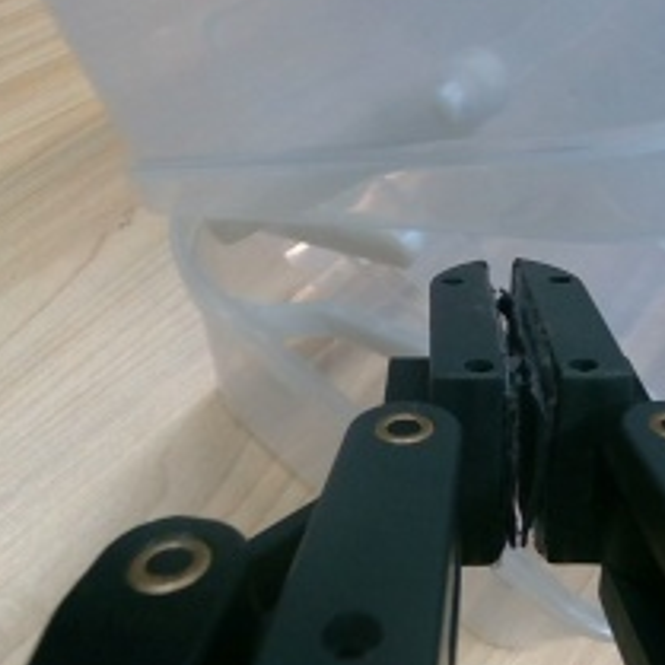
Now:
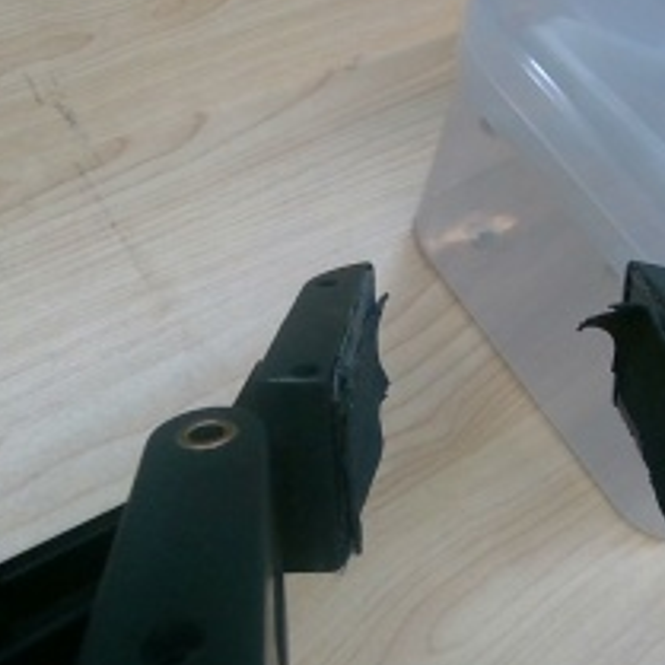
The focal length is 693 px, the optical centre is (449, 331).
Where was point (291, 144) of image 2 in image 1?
[72, 330]
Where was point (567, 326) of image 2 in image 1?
hidden
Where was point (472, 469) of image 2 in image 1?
hidden
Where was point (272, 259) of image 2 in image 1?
[71, 467]
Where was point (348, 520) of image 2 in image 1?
on the gripper
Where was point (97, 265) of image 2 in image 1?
out of view
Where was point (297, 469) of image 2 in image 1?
on the gripper
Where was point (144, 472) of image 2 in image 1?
on the gripper
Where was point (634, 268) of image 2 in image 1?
on the gripper
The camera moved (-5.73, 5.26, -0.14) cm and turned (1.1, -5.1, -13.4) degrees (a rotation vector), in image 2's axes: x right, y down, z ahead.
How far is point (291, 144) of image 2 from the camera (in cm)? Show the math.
Match in image 1: (72, 330)
Lens distortion: small
Without the rotation = (72, 330) rotated by (-1.1, 5.1, 13.4) degrees = (157, 266)
Disparity in x = 157 - 291 = -134 px
Pixels from centre = 157 - 449 = -292 px
Depth = (focal length × move right - pixels from centre × move ahead) / disparity = (693 × (-5.73) - (-292) × (-0.14)) / (-134) = (-3970.89 - 40.88) / (-134) = -4011.77 / (-134) = 29.9 cm
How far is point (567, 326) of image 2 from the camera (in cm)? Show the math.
Match in image 1: hidden, so can't triangulate
Depth by eye ≈ 23.0 cm
